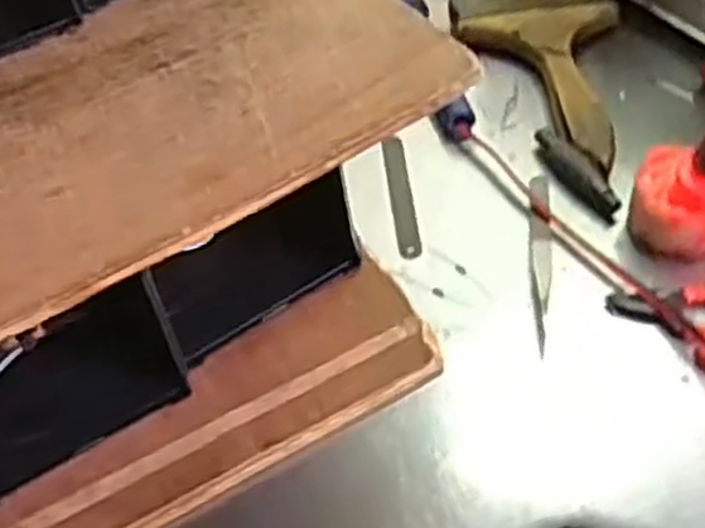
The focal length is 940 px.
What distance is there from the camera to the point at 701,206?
0.431m

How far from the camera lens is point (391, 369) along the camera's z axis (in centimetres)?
41.7

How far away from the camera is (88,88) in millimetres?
340

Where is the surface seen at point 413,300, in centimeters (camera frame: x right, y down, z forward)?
(2.9, 1.8, 45.4)

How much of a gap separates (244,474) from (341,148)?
0.156 metres

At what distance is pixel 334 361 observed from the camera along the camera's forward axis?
0.423 m

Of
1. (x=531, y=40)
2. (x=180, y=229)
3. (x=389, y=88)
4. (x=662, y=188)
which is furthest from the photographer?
(x=531, y=40)

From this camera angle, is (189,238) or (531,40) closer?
(189,238)

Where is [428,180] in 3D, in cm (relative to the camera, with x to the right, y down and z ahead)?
(4.2, -4.6, 51.5)

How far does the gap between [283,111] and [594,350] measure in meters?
0.192

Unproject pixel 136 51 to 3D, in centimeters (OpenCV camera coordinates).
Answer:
(-8.0, -7.9, 35.3)

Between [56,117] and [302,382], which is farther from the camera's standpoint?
[302,382]

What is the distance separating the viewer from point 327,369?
0.420 meters

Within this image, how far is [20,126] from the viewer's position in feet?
1.076

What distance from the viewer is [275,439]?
0.403 meters

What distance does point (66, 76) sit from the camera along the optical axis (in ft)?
1.135

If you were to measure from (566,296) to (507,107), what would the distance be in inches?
5.86

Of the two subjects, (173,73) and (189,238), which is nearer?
(189,238)

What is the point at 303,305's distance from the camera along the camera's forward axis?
44.7cm

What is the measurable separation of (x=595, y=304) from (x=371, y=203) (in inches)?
5.16

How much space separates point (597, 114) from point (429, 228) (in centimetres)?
11.8

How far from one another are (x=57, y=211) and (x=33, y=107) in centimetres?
5.7

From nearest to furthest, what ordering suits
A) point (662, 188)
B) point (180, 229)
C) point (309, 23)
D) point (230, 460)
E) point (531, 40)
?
1. point (180, 229)
2. point (309, 23)
3. point (230, 460)
4. point (662, 188)
5. point (531, 40)
